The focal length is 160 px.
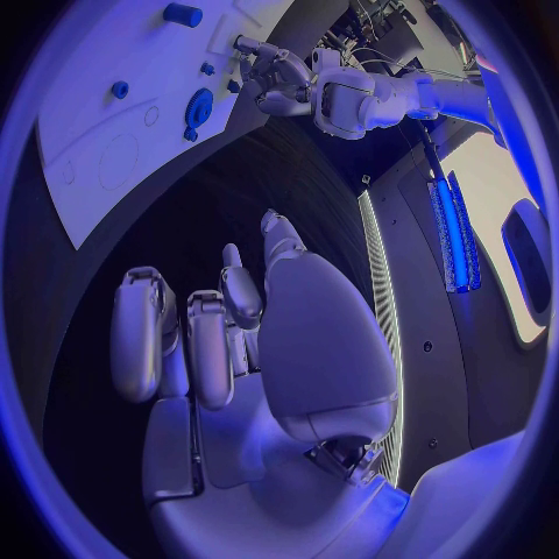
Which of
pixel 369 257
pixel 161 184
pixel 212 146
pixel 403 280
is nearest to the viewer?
pixel 161 184

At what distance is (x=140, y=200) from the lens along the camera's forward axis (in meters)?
0.221

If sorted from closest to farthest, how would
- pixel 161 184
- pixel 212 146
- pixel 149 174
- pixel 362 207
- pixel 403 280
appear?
1. pixel 149 174
2. pixel 161 184
3. pixel 212 146
4. pixel 403 280
5. pixel 362 207

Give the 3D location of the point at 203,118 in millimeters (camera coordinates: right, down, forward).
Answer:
(-127, -229, 205)

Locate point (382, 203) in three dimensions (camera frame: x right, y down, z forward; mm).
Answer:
(1546, -881, 1856)

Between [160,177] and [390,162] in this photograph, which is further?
[390,162]

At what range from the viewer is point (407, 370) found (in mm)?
918

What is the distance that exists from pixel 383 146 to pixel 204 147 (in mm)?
2740

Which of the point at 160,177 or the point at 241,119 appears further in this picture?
the point at 241,119

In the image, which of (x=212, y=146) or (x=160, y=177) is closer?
(x=160, y=177)

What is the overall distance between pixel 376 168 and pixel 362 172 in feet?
0.832

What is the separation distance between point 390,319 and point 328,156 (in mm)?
2115

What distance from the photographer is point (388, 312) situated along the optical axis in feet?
4.105

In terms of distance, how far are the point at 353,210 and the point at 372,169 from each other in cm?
85.1

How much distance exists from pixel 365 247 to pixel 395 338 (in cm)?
98.5

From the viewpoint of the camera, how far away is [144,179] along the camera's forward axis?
0.666ft

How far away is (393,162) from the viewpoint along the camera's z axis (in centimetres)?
186.5

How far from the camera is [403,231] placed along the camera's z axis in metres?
1.402

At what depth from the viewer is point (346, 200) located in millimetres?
1942

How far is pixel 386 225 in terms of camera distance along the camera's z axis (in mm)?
1670

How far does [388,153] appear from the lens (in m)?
1.805

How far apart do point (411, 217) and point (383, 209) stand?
0.508 metres

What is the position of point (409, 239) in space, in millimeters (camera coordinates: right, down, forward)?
(1436, -345, 1302)
